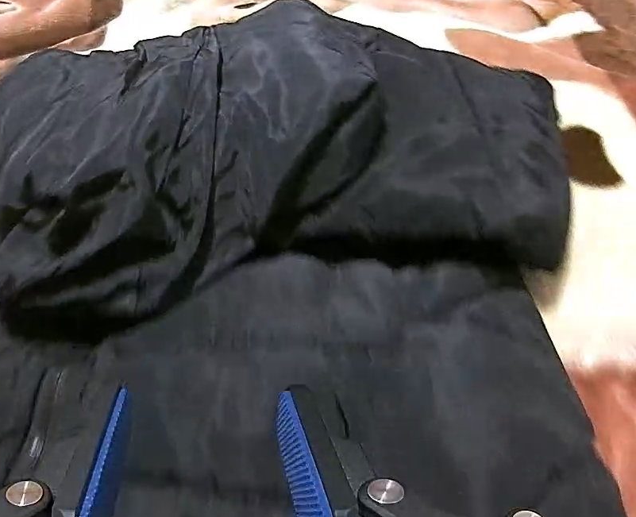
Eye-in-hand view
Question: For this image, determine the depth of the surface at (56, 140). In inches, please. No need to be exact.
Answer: 9 in

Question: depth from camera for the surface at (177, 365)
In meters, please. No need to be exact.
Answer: 0.22 m

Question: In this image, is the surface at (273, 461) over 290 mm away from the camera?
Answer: no

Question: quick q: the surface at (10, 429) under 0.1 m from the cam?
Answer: no

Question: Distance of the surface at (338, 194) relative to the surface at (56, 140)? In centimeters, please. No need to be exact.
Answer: 16 cm

